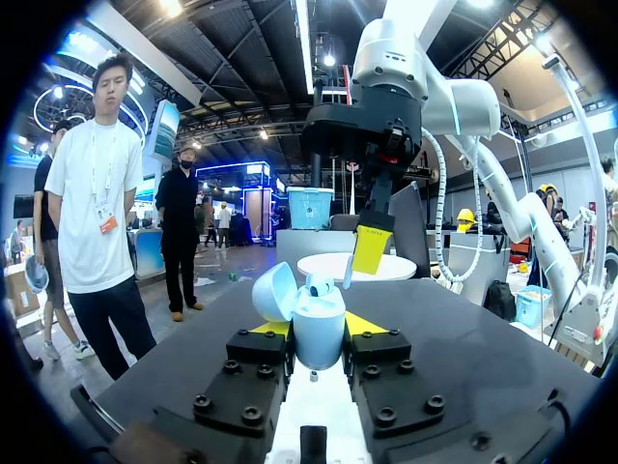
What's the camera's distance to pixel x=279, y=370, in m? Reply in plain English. Approximately 0.066 m.
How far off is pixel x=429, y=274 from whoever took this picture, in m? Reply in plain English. That's 0.909 m.
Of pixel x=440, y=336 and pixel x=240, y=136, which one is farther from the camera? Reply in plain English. Pixel x=240, y=136 is further away.
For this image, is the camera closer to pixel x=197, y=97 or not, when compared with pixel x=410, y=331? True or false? false
